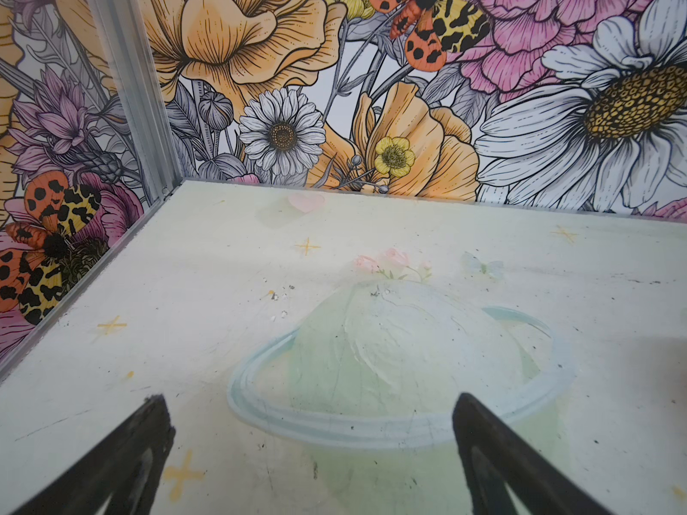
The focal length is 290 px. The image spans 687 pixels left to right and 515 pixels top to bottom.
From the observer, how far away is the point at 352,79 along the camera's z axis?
37.9cm

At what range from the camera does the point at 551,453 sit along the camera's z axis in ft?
0.676

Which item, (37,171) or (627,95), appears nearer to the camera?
(37,171)

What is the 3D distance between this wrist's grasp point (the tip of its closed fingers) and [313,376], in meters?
0.134

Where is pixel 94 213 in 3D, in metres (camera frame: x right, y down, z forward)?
(-0.311, -0.051, 0.330)

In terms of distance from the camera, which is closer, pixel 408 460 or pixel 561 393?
pixel 408 460

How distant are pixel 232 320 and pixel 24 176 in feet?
0.786

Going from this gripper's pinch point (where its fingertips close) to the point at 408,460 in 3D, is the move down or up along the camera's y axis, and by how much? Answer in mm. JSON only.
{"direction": "down", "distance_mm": 71}

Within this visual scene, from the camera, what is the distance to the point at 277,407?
0.667 feet

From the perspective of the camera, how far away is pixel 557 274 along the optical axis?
1.116 feet

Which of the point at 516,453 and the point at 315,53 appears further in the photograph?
the point at 315,53

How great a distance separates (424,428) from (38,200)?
40.0cm

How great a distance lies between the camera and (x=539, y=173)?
1.473 feet

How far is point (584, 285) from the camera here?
1.087 feet

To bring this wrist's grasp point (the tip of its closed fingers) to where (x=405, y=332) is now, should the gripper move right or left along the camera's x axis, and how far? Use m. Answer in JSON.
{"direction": "right", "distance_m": 0.064}

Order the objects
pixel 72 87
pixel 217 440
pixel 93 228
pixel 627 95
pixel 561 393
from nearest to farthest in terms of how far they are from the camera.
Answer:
pixel 217 440, pixel 561 393, pixel 72 87, pixel 93 228, pixel 627 95

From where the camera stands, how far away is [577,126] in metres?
0.411

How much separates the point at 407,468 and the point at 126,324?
24.4 centimetres

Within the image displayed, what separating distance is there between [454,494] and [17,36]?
1.573ft

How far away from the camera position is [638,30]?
1.149 feet

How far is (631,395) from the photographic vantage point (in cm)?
24.4

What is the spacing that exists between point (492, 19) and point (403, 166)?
7.16 inches

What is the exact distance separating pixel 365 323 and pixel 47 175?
1.148 feet

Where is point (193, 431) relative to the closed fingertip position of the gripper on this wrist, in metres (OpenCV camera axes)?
(-0.089, 0.060, 0.091)

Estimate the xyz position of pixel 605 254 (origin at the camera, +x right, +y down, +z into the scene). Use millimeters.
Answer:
(308, -4, 377)

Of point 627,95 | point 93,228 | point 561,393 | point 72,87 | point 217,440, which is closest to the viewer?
point 217,440

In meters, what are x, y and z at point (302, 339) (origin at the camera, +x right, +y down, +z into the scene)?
(-0.036, 0.065, 0.246)
